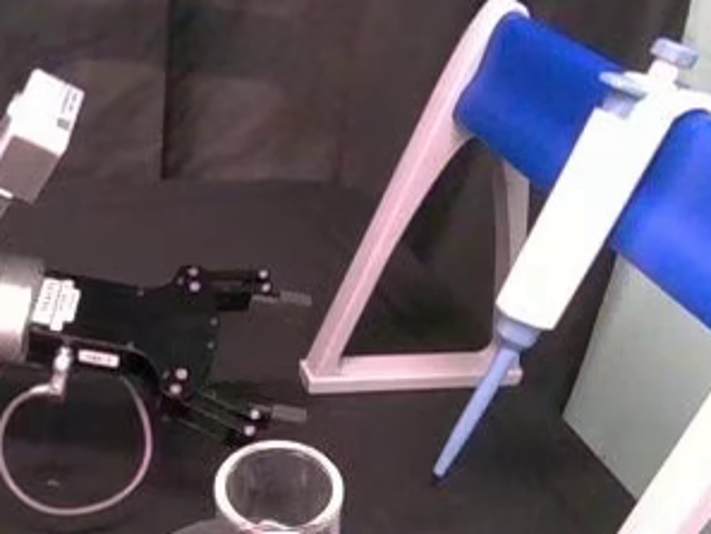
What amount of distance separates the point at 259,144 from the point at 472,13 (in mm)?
238

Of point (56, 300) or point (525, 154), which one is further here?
point (525, 154)

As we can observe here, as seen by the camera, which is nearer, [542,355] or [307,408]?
[307,408]

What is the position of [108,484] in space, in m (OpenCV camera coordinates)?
(-0.143, 0.127, 0.535)

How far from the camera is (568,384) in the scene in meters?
1.142

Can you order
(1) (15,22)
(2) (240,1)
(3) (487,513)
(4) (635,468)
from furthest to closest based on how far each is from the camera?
(4) (635,468)
(2) (240,1)
(1) (15,22)
(3) (487,513)

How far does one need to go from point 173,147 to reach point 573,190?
56.5cm

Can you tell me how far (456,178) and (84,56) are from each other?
39.4 cm

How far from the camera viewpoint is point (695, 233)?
41.5cm

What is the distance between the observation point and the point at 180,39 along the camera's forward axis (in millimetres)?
867

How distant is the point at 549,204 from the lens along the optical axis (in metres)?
0.450

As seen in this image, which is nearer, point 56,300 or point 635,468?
point 56,300

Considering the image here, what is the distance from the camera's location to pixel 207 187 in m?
0.928

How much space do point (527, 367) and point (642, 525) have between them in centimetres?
69.8

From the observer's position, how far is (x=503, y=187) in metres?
0.628

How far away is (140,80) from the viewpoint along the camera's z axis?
86.8cm

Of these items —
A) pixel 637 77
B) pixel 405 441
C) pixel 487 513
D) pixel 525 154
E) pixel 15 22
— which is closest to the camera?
pixel 637 77

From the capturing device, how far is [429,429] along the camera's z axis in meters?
0.654

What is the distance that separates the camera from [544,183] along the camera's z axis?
505mm

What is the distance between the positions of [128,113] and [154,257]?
0.171m

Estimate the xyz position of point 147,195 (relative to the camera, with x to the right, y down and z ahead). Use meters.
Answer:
(-0.201, -0.070, 0.896)

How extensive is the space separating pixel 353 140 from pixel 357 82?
6.2 cm

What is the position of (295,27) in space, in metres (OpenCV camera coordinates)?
(-0.057, -0.227, 0.896)
